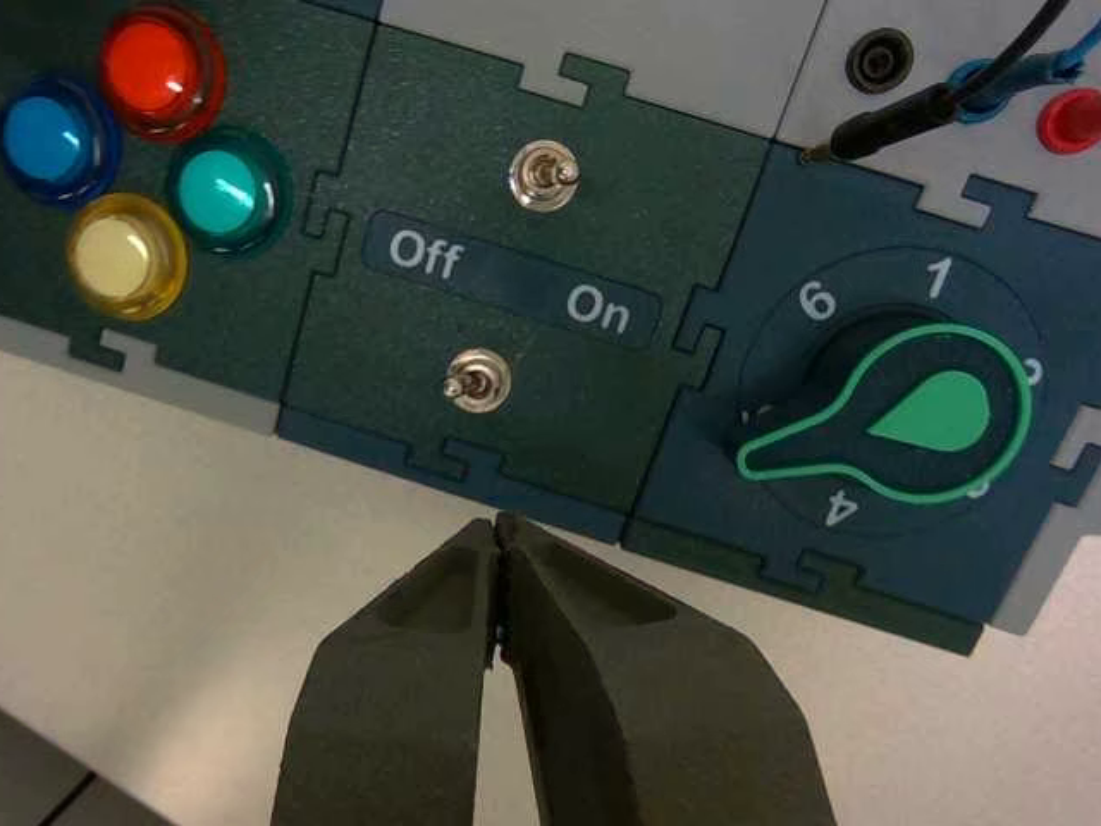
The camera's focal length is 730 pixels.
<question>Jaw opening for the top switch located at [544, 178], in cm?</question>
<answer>1.7 centimeters</answer>
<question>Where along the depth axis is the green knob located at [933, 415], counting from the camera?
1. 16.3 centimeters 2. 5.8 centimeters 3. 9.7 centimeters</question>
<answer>1</answer>
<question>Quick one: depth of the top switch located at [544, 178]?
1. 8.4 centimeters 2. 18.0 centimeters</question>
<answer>2</answer>
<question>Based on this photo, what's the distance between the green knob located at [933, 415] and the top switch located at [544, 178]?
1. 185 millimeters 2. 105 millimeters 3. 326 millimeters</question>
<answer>2</answer>
